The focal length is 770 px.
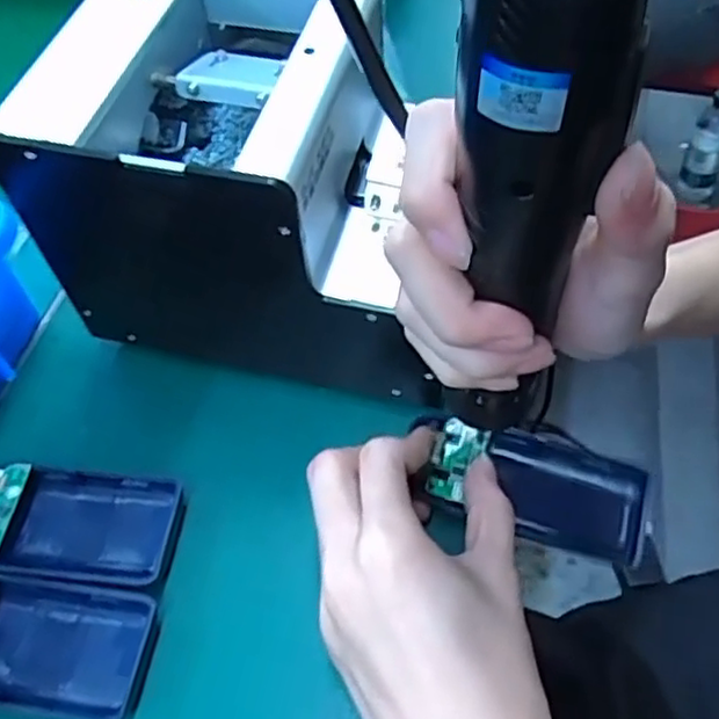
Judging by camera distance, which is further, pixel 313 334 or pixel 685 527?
pixel 685 527

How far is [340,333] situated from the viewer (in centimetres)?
32.9

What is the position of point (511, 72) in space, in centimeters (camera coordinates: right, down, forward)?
(3.2, -6.0, 15.4)

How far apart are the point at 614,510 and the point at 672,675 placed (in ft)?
0.45

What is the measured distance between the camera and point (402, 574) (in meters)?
0.26

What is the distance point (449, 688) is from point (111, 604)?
0.15 metres

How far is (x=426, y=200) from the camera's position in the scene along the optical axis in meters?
0.20

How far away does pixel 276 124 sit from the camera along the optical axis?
0.31m

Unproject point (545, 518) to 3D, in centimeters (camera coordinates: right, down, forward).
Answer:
(7.8, 6.6, 33.2)

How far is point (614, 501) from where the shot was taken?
335 millimetres

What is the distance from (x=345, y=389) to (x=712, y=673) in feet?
0.78

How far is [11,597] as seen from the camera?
33.3 centimetres

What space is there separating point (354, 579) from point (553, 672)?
222 mm

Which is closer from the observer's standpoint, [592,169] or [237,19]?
[592,169]

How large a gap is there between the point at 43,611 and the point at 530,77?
0.948ft

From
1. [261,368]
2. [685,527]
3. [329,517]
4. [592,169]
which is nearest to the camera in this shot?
[592,169]

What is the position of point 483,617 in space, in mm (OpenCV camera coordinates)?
(41, 84, 266)

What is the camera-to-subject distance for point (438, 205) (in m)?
0.20

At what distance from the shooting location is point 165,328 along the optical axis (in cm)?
37.4

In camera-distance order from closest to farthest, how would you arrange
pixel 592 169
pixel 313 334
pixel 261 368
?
pixel 592 169 → pixel 313 334 → pixel 261 368

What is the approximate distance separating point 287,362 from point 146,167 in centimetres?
12.6

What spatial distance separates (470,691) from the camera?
25.1cm

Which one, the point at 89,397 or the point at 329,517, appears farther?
the point at 89,397
